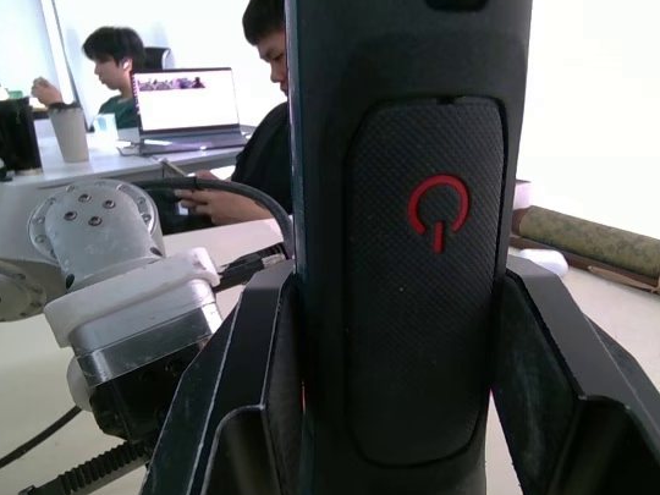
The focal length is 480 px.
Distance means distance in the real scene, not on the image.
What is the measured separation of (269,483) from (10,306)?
0.748 feet

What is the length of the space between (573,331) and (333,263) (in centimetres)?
3.6

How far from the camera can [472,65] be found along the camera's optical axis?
2.53 inches

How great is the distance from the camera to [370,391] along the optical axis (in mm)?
79

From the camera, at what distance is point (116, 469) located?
0.663 ft

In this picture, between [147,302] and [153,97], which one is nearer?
[147,302]

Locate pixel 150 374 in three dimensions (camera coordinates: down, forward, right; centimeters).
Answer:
(4.3, 16.1, -6.0)

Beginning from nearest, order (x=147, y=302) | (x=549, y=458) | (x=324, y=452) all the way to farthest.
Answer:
(x=549, y=458) → (x=324, y=452) → (x=147, y=302)

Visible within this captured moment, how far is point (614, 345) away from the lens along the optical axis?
64 mm

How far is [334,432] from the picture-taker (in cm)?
8.5

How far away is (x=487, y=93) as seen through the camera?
66 millimetres

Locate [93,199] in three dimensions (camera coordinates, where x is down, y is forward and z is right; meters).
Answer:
(-0.022, 0.219, -0.107)

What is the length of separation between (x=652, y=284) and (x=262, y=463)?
0.60m

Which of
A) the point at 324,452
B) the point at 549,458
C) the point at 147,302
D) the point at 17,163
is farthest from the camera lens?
the point at 17,163

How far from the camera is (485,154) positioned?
0.07 m

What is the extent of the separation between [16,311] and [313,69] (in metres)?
0.24

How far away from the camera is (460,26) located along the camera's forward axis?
0.06m

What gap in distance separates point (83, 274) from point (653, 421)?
7.53 inches

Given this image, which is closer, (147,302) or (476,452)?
(476,452)

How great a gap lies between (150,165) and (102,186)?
39.83 inches

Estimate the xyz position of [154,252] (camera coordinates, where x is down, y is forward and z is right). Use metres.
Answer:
(0.002, 0.212, -0.077)

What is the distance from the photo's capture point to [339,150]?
67 millimetres

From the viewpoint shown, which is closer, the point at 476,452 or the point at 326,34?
the point at 326,34
